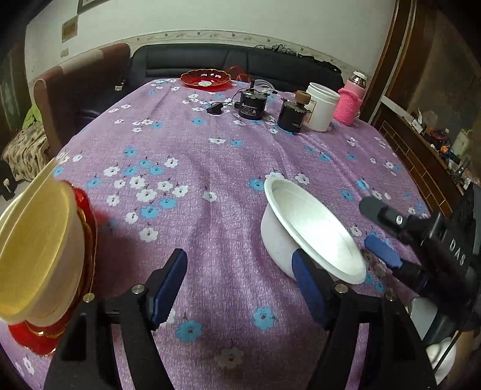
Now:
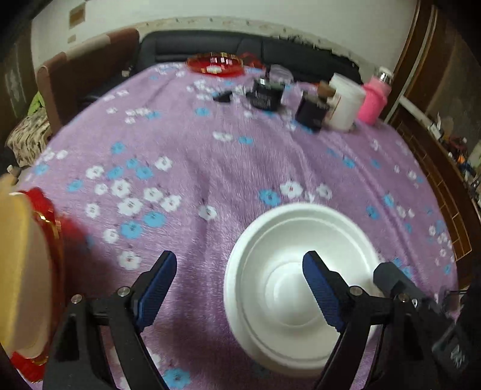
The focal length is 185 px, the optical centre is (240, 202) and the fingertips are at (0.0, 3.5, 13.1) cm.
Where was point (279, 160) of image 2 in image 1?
[264, 157]
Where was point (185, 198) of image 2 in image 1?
[192, 186]
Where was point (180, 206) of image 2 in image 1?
[188, 192]
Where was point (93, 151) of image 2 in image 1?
[107, 155]
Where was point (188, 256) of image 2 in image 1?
[197, 227]
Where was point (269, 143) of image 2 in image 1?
[256, 145]
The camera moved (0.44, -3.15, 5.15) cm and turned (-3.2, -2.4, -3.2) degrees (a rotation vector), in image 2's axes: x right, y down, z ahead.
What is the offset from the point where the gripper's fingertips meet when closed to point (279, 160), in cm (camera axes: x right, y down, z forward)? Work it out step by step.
In image 1: (264, 157)
Lens distortion: small
Without the rotation = (264, 157) rotated by (3.2, 2.4, 3.2) degrees = (275, 147)
Shift in y = 147 - 160 = -13 px
Pixels from centre = 147 - 202 = -55 px
Depth = (focal length * move down - pixels from centre * move ahead) / shift = (185 * (-3.15) - (-55) * 5.15) / (-13) = (-582.75 - (-283.25)) / (-13) = -299.5 / (-13) = 23.0 cm
Right of the camera ≈ 5.0 cm
Down from the camera ≈ -5.4 cm
Offset = (right, down, depth) - fingertips = (5.0, -5.4, 23.0) - (0.0, 3.5, 13.1) = (5.0, -8.9, 9.9) cm
Between the fingers? no
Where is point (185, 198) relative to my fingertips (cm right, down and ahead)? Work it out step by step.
In image 1: (192, 186)
Lens distortion: small
Without the rotation = (192, 186) rotated by (3.2, 2.4, 3.2) degrees = (201, 173)
Shift in y = 173 - 198 = -25 px
Pixels from centre = 173 - 202 = -29 px
Depth = (focal length * move down - pixels from centre * move ahead) / shift = (185 * (-3.15) - (-29) * 5.15) / (-25) = (-582.75 - (-149.35)) / (-25) = -433.4 / (-25) = 17.3 cm
Right of the camera = (x - centre x) * depth / focal length = (185 - 240) * 17.3 / 185 = -5.1 cm
Down from the camera = (y - centre y) * depth / focal length = (198 - 202) * 17.3 / 185 = -0.4 cm
Offset = (right, down, depth) - fingertips = (-5.1, -0.4, 17.3) - (0.0, 3.5, 13.1) = (-5.1, -3.9, 4.2) cm
Between the fingers? no
